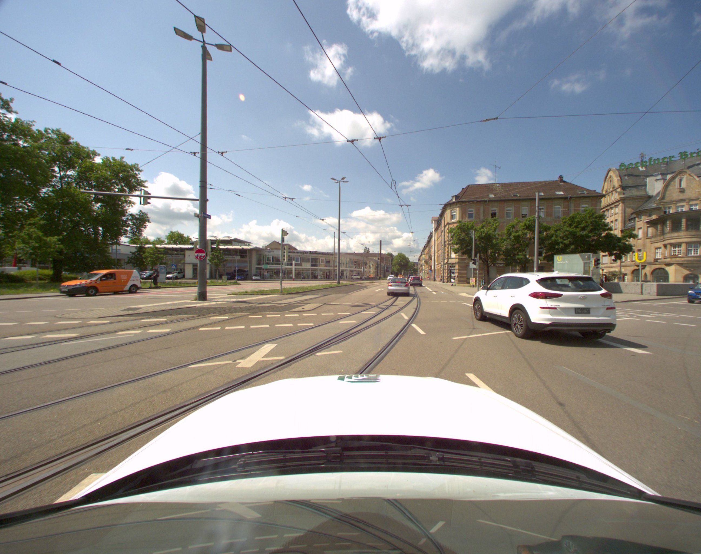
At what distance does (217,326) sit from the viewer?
747cm

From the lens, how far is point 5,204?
27212 millimetres

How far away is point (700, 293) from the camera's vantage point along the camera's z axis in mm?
19076

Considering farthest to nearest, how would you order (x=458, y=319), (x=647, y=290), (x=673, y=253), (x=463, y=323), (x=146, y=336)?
(x=673, y=253)
(x=647, y=290)
(x=458, y=319)
(x=463, y=323)
(x=146, y=336)

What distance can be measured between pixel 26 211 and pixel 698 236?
314 ft

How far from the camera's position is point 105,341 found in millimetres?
5888

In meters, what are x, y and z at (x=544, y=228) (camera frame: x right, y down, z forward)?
(30.00, -7.27, 41.57)

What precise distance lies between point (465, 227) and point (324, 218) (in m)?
27.4

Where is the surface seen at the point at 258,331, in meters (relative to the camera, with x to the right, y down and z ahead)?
(-2.59, 1.48, 7.00)

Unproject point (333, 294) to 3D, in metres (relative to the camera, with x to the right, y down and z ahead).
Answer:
(-1.60, 1.34, 18.93)

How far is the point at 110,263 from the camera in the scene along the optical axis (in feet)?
118

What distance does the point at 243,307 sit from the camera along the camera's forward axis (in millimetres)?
11762

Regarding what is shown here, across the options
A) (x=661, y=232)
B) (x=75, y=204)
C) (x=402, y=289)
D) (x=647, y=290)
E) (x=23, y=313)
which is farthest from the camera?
(x=661, y=232)

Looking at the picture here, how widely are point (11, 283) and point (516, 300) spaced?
4941 centimetres

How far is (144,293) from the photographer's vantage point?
67.3 feet

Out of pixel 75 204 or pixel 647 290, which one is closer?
pixel 647 290

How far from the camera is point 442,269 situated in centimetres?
6135

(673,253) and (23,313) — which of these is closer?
(23,313)

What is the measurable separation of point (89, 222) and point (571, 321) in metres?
44.1

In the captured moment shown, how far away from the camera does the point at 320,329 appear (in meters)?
7.26

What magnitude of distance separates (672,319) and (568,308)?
7.77 metres

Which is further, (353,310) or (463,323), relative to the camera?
(353,310)

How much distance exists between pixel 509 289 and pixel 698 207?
58.4 meters
